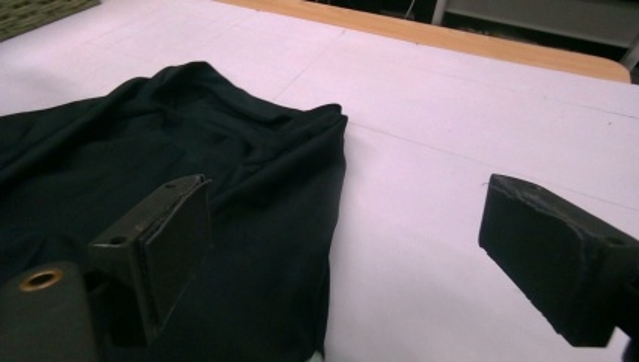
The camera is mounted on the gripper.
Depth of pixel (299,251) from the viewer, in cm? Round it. Approximately 18 centimeters.
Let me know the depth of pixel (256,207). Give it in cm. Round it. Approximately 20 centimeters.
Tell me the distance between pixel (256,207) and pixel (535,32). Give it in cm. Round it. Approximately 167 centimeters.
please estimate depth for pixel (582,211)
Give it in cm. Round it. Approximately 8 centimeters.
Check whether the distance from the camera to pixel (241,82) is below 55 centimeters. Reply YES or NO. YES.
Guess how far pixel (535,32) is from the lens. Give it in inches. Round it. Approximately 55 inches.
